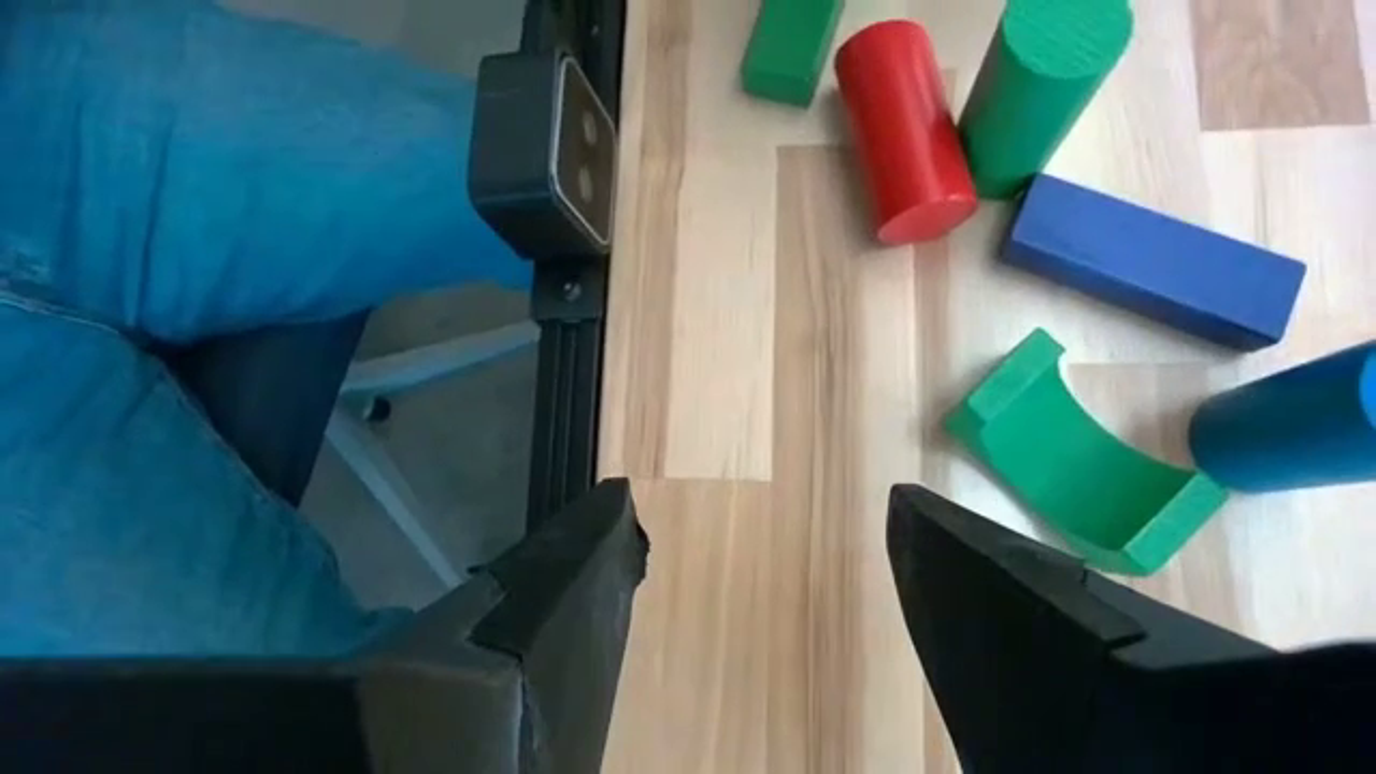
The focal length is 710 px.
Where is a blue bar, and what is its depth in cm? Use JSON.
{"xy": [1155, 256], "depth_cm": 19.3}
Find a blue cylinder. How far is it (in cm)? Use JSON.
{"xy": [1291, 420], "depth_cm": 15.9}
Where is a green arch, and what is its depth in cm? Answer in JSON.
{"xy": [1076, 450], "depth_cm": 19.0}
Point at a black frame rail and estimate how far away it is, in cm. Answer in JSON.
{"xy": [564, 323], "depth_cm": 22.8}
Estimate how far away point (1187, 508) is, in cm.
16.6
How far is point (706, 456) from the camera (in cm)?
21.4
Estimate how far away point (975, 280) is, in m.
0.214
